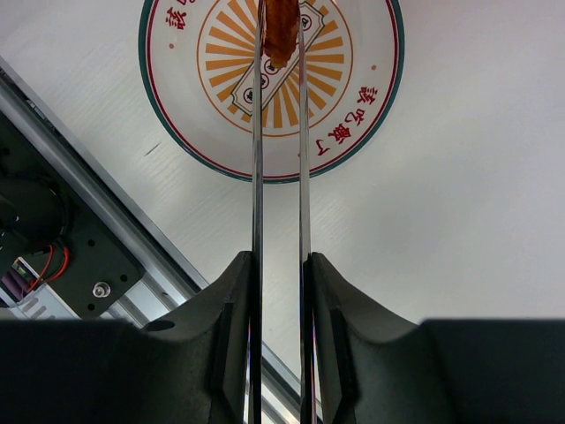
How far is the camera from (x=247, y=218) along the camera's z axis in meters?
0.295

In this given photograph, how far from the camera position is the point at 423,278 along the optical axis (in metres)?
0.302

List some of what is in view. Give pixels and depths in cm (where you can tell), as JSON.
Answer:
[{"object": "reddish-brown sausage", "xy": [281, 31]}, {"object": "plate", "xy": [380, 115], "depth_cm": 26.6}]

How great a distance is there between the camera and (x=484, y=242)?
298 mm

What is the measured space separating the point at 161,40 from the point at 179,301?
8.47 inches

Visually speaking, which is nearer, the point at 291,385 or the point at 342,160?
the point at 342,160

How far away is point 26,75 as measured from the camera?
0.281m

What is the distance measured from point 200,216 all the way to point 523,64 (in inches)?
11.59

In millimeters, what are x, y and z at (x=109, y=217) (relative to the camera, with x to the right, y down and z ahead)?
(-151, 2, 294)

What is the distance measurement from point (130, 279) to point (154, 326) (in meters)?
0.248

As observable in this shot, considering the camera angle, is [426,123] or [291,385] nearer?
[426,123]

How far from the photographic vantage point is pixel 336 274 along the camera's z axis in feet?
0.380

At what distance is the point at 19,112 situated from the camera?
0.282 m

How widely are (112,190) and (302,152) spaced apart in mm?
166

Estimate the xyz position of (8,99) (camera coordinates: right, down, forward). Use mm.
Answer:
(-228, -96, 281)

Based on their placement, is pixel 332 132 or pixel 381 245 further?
pixel 381 245

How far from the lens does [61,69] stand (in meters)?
0.280

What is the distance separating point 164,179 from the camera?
291mm
